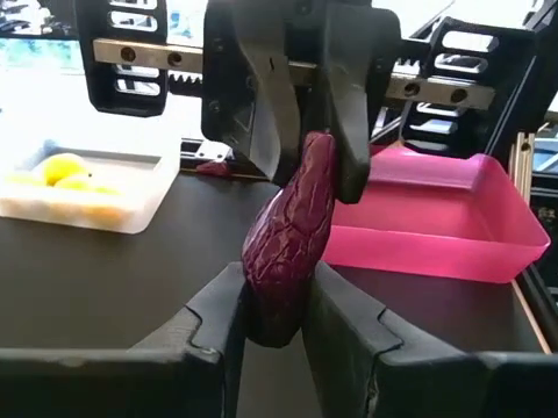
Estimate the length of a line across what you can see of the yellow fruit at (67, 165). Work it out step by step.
Physical size ≈ 5.4 cm
Endpoints: (44, 173), (82, 160)
Size in pixels = √((82 - 44)² + (173 - 160)²) = 40 px
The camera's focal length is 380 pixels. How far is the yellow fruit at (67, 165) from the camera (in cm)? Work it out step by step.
Depth = focal length · physical size / size in pixels = 380 · 5.4 / 40 = 51.3 cm
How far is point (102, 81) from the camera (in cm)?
17.9
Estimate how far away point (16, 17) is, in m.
1.908
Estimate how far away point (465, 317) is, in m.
0.389
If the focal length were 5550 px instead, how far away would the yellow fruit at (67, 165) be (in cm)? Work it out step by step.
Depth = focal length · physical size / size in pixels = 5550 · 5.4 / 40 = 749.3 cm
